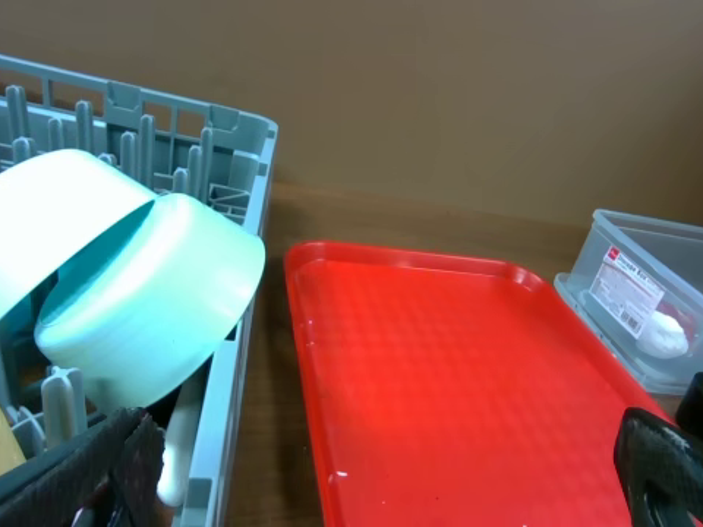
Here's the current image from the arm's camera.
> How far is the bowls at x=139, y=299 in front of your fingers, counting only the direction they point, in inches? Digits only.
3.8
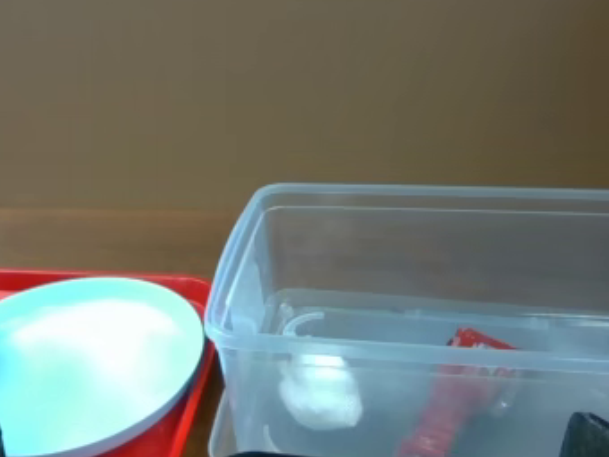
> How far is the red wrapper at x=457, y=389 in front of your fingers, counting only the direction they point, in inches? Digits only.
5.3
